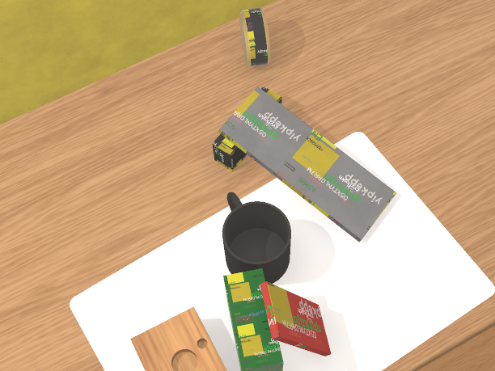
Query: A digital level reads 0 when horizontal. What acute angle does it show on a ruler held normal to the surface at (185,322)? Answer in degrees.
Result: 90
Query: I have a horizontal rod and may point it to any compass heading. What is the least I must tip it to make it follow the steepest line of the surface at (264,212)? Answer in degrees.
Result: 90
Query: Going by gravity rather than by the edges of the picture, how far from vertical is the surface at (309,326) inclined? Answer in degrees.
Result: 29
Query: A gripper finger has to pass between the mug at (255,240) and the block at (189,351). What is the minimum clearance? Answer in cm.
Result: 7.3
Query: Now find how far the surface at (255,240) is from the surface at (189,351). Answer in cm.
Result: 18.4
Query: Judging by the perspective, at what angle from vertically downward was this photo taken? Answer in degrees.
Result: 28
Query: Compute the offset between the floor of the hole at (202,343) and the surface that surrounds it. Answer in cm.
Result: 1.0
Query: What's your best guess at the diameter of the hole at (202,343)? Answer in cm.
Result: 1.3
